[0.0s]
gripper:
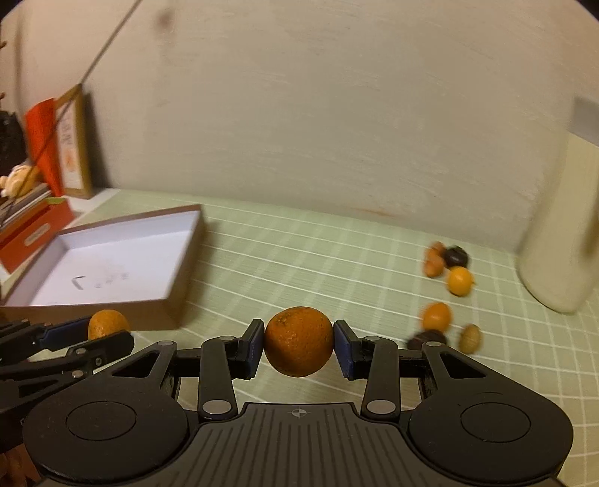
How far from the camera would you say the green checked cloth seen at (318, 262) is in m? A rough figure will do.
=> Measured from the camera, the green checked cloth seen at (318, 262) is 0.36 m away.
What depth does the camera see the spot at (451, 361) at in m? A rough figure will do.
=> From the lens, the spot at (451, 361) is about 0.08 m away.
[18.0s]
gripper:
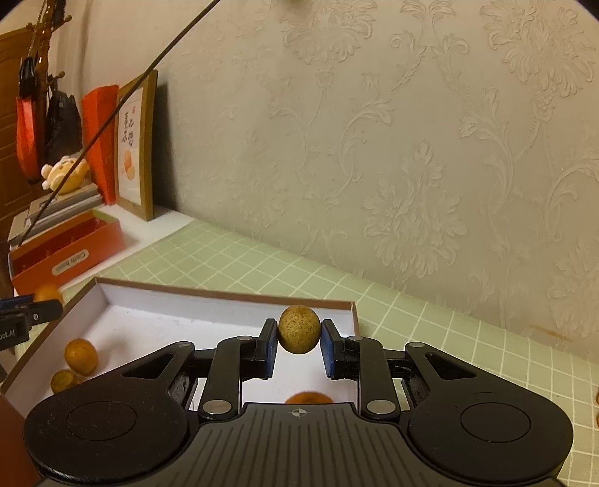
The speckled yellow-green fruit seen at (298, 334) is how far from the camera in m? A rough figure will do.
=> The estimated depth of the speckled yellow-green fruit seen at (298, 334) from the camera is 0.13 m.
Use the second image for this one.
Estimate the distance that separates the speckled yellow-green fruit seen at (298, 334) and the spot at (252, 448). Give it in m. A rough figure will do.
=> The speckled yellow-green fruit seen at (298, 334) and the spot at (252, 448) are 0.08 m apart.
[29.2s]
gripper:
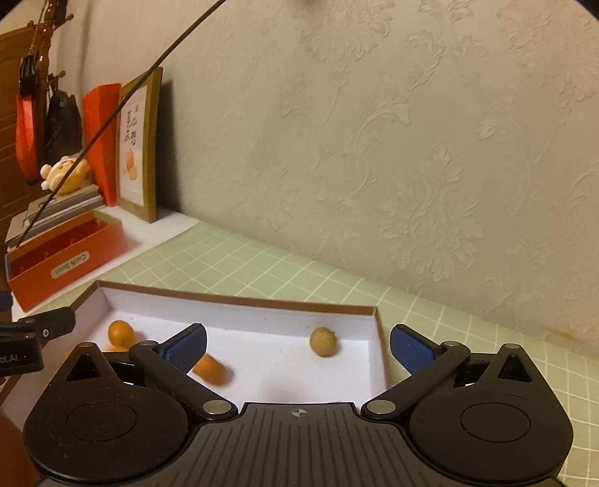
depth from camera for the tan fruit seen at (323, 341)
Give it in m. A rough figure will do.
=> The depth at the tan fruit seen at (323, 341) is 0.24 m.
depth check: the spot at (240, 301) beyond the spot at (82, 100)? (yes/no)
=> No.
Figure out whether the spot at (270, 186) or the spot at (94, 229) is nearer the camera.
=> In this photo, of the spot at (94, 229) and the spot at (270, 186), the one closer to the camera is the spot at (270, 186).
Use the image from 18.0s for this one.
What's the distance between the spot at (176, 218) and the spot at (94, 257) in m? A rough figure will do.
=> The spot at (94, 257) lies at a distance from the spot at (176, 218) of about 0.21 m.
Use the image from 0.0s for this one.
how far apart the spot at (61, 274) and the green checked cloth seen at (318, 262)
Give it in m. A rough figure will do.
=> distance from the spot at (61, 274) to the green checked cloth seen at (318, 262) is roughly 0.44 m
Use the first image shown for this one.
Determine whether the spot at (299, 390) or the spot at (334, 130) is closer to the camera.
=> Looking at the spot at (299, 390) and the spot at (334, 130), what sits nearer the lens is the spot at (299, 390).
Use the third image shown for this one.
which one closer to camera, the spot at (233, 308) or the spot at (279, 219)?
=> Looking at the spot at (233, 308) and the spot at (279, 219), the camera sits closer to the spot at (233, 308).
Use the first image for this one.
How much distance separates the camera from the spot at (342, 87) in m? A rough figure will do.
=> The estimated depth of the spot at (342, 87) from the camera is 0.35 m.
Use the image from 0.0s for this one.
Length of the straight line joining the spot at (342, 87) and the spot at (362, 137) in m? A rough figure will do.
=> The Euclidean distance from the spot at (342, 87) to the spot at (362, 137) measures 0.08 m.
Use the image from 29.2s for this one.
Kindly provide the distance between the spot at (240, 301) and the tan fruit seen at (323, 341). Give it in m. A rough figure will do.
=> The Euclidean distance from the spot at (240, 301) to the tan fruit seen at (323, 341) measures 0.09 m.
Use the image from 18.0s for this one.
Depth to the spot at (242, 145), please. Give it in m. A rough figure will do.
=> In camera coordinates, the spot at (242, 145) has a depth of 0.43 m.
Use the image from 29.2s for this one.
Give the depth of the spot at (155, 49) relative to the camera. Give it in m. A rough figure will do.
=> The camera's distance to the spot at (155, 49) comes out to 0.46 m.
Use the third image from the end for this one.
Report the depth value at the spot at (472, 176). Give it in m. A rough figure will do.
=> Relative to the camera, the spot at (472, 176) sits at a depth of 0.34 m.
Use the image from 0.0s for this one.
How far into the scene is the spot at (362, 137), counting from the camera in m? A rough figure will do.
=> Along the camera's viewing axis, the spot at (362, 137) is 0.38 m out.
